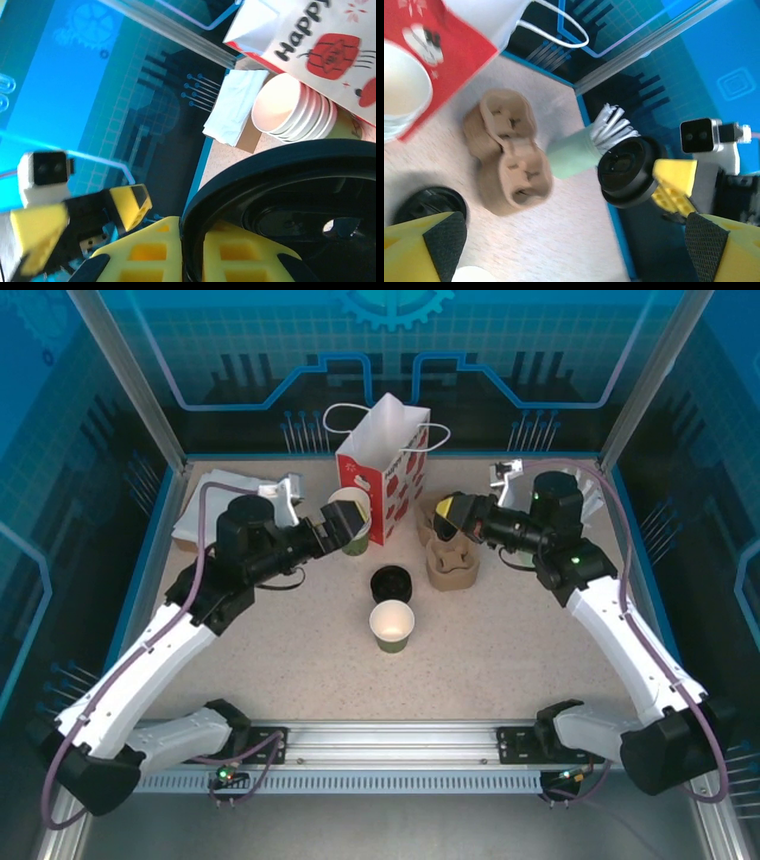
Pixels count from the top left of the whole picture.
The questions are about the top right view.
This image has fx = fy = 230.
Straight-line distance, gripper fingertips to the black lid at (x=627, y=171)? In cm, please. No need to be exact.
16
